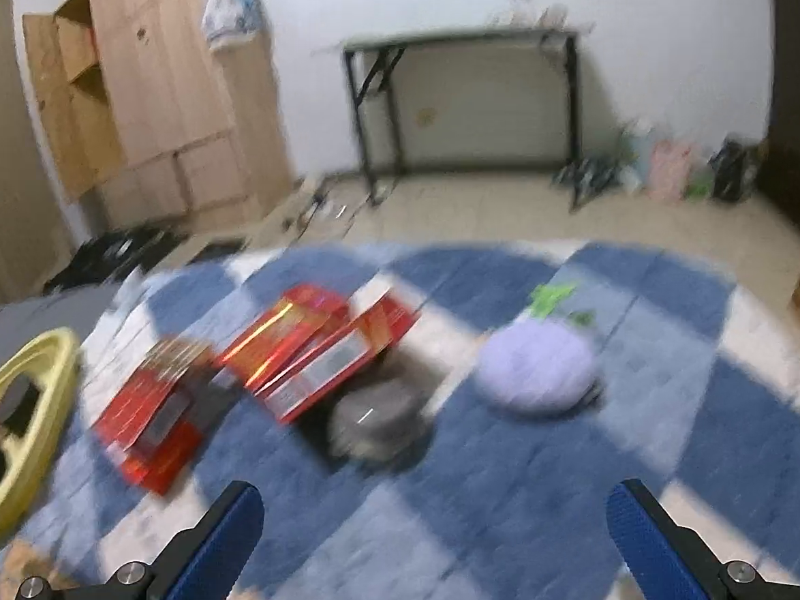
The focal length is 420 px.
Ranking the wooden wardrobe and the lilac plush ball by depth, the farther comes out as the wooden wardrobe.
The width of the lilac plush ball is 6 centimetres.
